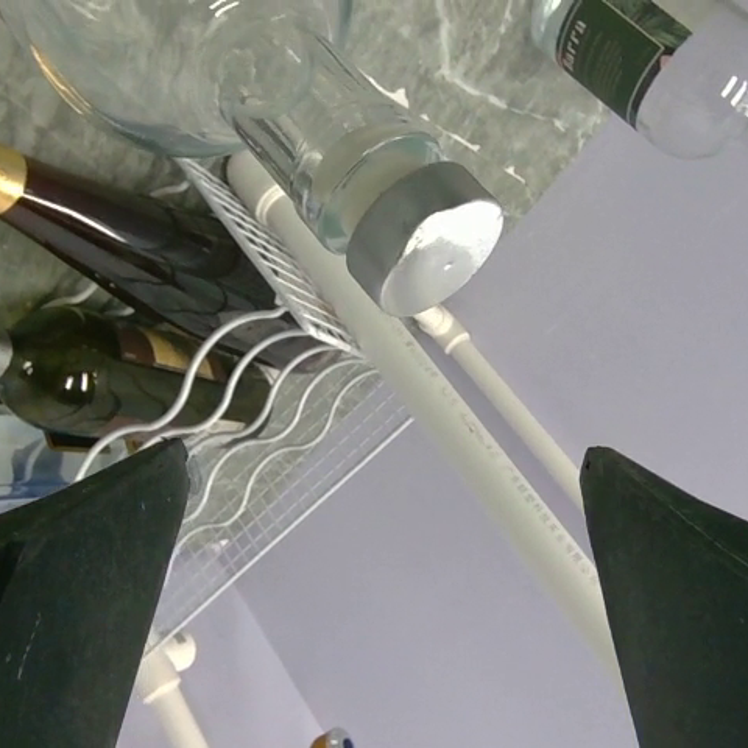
In the unaltered camera image, is the amber gold-foiled wine bottle at x=158, y=253 to the left or right of the gripper? left
After the wrist spins the camera 180 degrees about its viewing axis, where does the amber gold-foiled wine bottle at x=158, y=253 appear, right or left? right
